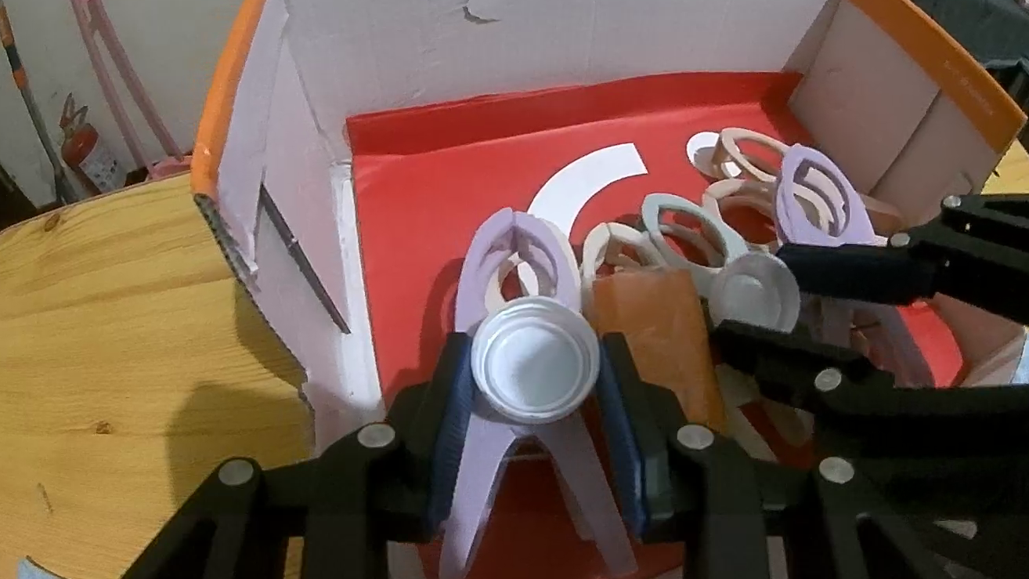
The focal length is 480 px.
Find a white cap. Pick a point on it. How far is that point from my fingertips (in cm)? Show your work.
Where the fingertips would meet: pixel (533, 351), depth ≈ 13.1 cm
White cap: pixel (536, 370), depth ≈ 11.8 cm
Forward = object depth − fingertip depth = 11.8 − 13.1 = -1.3 cm
Right of the fingertips ≈ 0.1 cm
Down from the fingertips ≈ 0.2 cm
Distance = √(forward² + right² + down²) = √((-1.3)² + 0.1² + 0.2²) = 1.3 cm
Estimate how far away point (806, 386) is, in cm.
10.3
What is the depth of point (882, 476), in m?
0.07
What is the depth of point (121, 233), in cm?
19.4
